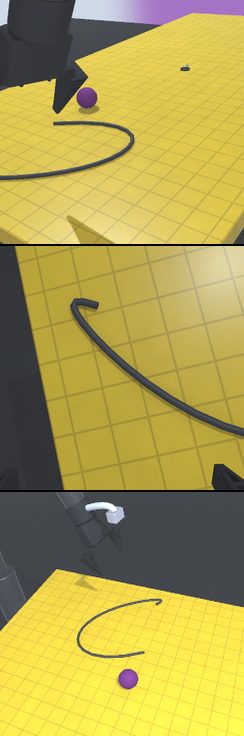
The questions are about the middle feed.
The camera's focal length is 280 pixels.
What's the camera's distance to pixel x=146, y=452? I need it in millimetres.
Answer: It's roughly 246 millimetres from the lens.
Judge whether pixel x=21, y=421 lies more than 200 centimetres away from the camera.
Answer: No.
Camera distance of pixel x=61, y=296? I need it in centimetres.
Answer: Maybe 26.6 centimetres.
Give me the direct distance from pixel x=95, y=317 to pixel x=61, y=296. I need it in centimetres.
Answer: ~3.9 centimetres
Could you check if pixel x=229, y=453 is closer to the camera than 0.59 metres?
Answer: Yes.
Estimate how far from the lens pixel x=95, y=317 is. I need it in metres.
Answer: 0.261 metres.
